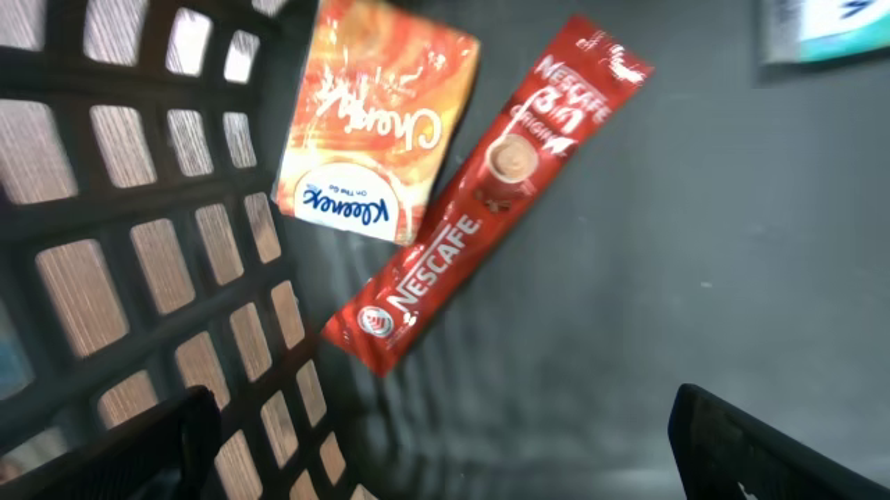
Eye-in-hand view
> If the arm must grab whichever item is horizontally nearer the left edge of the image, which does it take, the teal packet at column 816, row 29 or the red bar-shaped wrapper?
The red bar-shaped wrapper.
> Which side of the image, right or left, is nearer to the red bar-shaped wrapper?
Right.
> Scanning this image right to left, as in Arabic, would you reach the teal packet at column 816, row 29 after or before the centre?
Before.
